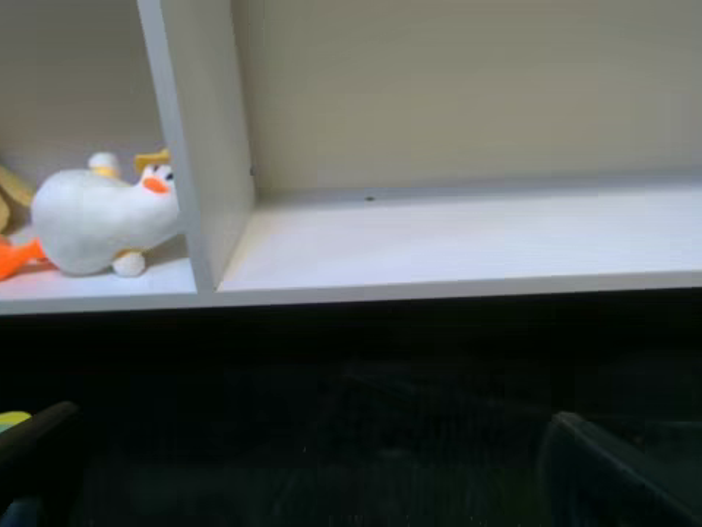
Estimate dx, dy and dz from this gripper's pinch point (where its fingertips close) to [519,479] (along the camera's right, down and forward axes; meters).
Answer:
(0.104, 0.092, 0.181)

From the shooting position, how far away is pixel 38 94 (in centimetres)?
41.1

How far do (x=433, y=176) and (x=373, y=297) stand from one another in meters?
0.197

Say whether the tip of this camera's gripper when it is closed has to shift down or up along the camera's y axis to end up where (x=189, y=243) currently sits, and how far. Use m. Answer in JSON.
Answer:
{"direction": "up", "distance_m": 0.044}

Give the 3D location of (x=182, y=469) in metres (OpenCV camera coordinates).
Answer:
(-0.107, 0.130, 0.293)

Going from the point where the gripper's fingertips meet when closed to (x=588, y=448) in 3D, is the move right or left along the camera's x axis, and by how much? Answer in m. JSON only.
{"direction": "right", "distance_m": 0.049}

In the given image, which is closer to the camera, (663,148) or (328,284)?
(328,284)

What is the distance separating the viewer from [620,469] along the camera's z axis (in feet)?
0.261

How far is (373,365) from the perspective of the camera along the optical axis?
14.86 inches

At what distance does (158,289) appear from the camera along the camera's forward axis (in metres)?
0.318

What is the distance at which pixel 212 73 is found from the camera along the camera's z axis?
33.8cm

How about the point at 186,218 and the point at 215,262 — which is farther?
the point at 215,262

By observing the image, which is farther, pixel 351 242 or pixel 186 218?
pixel 351 242

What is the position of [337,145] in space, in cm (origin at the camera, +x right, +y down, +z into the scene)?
(-1.4, -11.1, 45.3)

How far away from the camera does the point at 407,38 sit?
0.415 m

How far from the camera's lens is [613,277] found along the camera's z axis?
312mm

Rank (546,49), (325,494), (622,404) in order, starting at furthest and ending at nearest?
(546,49) → (622,404) → (325,494)

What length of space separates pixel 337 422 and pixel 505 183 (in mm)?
276

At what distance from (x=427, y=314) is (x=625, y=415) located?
167 mm

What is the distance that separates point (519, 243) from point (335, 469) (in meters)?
0.202

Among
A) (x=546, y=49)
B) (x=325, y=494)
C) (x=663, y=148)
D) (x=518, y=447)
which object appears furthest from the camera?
(x=663, y=148)

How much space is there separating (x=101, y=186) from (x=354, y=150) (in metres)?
0.228

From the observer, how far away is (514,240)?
0.361 metres

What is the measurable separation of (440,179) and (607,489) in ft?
1.350

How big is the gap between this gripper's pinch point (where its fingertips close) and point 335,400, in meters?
0.254

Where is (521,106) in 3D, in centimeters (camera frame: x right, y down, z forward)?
(15.2, -14.1, 44.3)

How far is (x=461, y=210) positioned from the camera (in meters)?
0.418
